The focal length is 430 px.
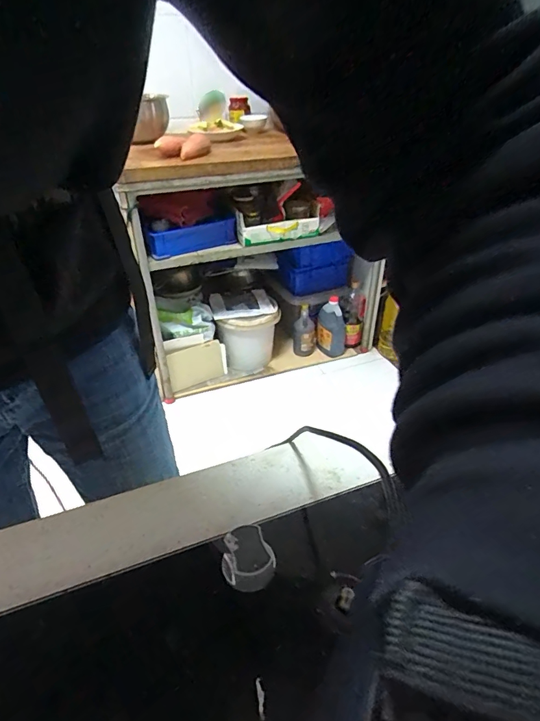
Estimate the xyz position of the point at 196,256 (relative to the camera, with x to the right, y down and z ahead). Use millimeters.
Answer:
(-234, -328, 1369)

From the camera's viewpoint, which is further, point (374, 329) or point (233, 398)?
point (233, 398)

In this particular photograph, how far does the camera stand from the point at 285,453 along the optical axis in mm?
405

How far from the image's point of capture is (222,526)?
0.344 m

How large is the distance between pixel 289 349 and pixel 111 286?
1.337m

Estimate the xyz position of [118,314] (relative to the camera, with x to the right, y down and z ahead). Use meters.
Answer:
(-0.173, -0.052, 0.492)

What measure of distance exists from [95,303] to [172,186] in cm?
88.1

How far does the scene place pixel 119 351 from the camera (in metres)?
0.505

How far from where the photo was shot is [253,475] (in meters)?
0.384

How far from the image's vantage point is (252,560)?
0.293 meters

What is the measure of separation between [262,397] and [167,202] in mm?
982

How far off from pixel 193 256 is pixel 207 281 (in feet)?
1.304

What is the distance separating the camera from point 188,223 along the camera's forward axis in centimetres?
138.5

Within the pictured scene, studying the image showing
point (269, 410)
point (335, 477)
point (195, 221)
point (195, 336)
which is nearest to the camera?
point (335, 477)

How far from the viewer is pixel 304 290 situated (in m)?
1.758

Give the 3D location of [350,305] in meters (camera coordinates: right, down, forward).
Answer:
(0.322, -0.220, 1.734)

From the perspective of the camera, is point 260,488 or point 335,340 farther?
point 335,340

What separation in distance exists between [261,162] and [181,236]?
390mm

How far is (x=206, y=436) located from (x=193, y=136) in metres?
1.340

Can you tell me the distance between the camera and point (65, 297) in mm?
403

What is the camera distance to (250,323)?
158.6cm

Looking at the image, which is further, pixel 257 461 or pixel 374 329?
pixel 374 329

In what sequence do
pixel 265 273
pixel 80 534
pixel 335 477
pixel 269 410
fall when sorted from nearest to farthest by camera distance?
pixel 80 534 < pixel 335 477 < pixel 265 273 < pixel 269 410
